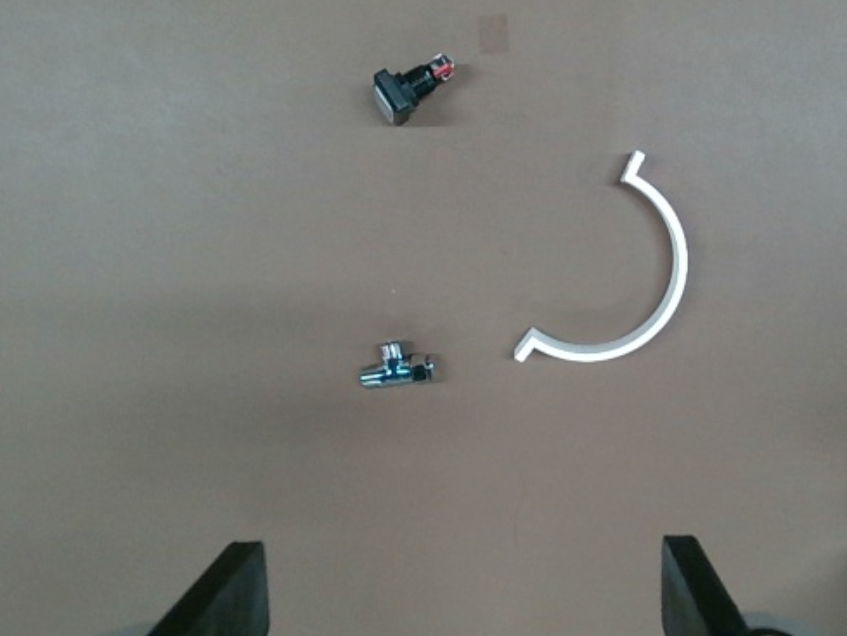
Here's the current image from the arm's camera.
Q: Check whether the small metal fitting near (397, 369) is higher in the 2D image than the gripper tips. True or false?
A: true
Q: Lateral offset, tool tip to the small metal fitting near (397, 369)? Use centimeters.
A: 8.4 cm left
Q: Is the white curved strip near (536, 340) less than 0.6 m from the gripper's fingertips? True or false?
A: true
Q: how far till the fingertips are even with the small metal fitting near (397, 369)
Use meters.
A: approximately 0.395 m
